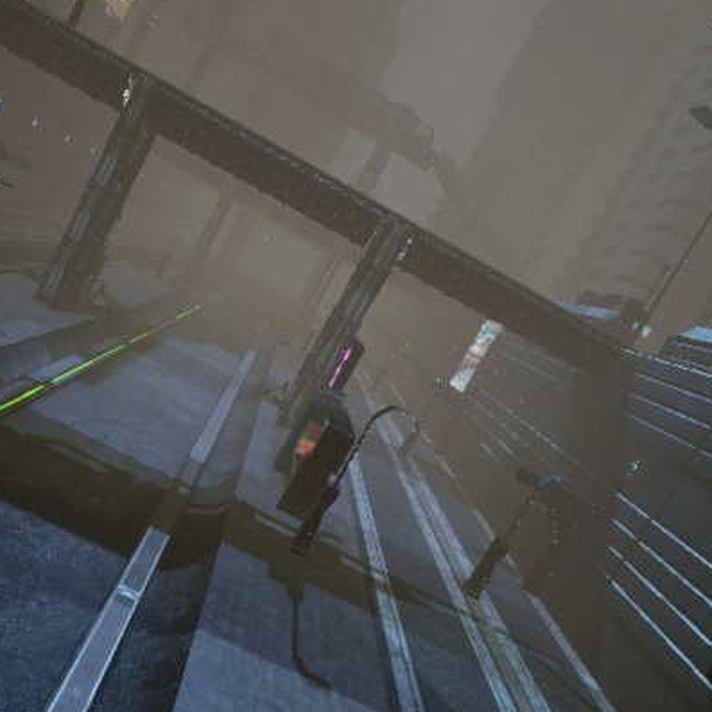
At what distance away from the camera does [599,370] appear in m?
30.5

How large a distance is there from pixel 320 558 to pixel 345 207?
16443 millimetres

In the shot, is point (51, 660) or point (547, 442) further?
point (547, 442)

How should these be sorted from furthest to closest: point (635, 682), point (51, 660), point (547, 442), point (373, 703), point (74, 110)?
point (74, 110)
point (547, 442)
point (635, 682)
point (373, 703)
point (51, 660)

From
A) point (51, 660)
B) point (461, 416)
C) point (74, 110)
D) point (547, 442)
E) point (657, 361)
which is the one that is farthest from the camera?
point (74, 110)

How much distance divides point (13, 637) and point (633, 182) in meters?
76.0

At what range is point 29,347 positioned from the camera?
22661mm

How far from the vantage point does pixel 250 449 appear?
24415 mm

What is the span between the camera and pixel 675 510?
73.2ft

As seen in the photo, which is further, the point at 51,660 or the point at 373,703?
the point at 373,703

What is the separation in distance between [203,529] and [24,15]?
23937 mm

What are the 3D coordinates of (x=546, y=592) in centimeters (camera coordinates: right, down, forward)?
(838, 1054, 2646)

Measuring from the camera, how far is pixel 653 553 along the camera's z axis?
22.0 m

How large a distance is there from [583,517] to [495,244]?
183 ft

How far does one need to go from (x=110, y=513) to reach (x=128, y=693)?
21.2 ft

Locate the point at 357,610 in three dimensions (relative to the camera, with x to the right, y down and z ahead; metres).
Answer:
(-0.01, 7.49, 17.10)

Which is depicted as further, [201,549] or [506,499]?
[506,499]

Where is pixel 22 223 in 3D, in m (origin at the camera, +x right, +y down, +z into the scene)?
(-25.93, -10.31, 42.64)

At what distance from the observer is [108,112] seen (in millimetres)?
53251

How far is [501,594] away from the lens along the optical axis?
2451cm

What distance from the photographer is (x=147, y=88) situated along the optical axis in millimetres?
26051

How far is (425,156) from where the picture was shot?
242ft

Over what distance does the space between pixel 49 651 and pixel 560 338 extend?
2561 centimetres
